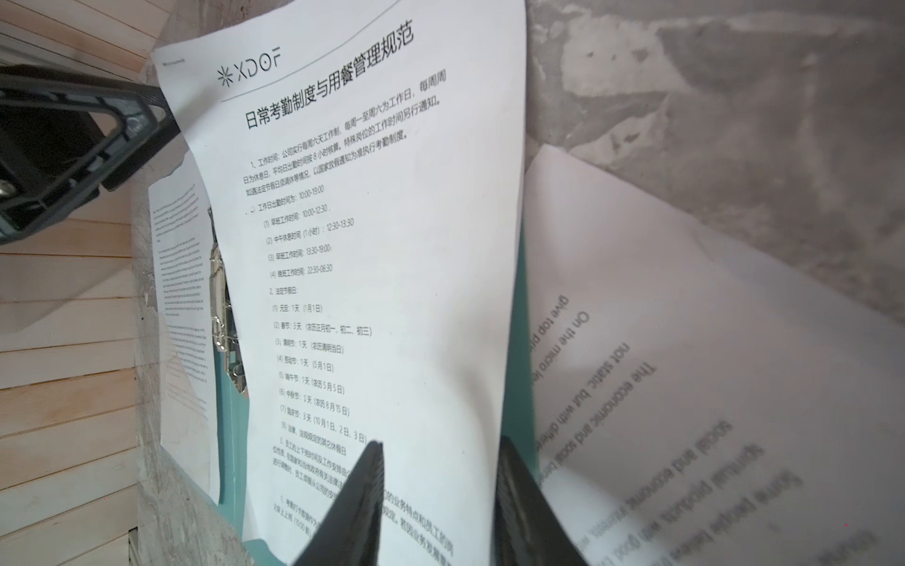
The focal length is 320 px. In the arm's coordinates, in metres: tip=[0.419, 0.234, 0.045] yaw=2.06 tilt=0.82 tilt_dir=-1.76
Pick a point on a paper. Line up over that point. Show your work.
Paper: at (721, 390)
Where the gripper would land: (457, 438)
Gap right in the picture ~ 0.067 m
Gap up in the picture ~ 0.026 m
Picture right, in the arm's axes = (cos(yaw), sin(yaw)) = (cos(2.06), sin(2.06)) = (-0.470, 0.883)
Picture up, in the arm's axes = (-sin(yaw), cos(yaw)) = (-0.883, -0.470)
Move = gap right * picture right + gap up * picture up = 0.067 * (-0.470, 0.883) + 0.026 * (-0.883, -0.470) = (-0.054, 0.047) m
New position = tip + move = (0.419, 0.234) + (-0.054, 0.047) = (0.365, 0.281) m
Distance to move = sqrt((-0.054)**2 + 0.047**2) = 0.072 m
Already lined up (within 0.02 m)? 0.072 >= 0.02, so no
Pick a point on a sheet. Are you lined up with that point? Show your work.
Sheet: at (177, 197)
Where the gripper would land: (457, 438)
Gap right in the picture ~ -0.367 m
Gap up in the picture ~ 0.136 m
Picture right, in the arm's axes = (cos(yaw), sin(yaw)) = (cos(2.06), sin(2.06)) = (-0.470, 0.883)
Picture up, in the arm's axes = (-sin(yaw), cos(yaw)) = (-0.883, -0.470)
Move = gap right * picture right + gap up * picture up = -0.367 * (-0.470, 0.883) + 0.136 * (-0.883, -0.470) = (0.052, -0.388) m
New position = tip + move = (0.419, 0.234) + (0.052, -0.388) = (0.471, -0.154) m
Distance to move = sqrt(0.052**2 + (-0.388)**2) = 0.391 m
Lined up (within 0.02 m)? 0.391 >= 0.02, so no
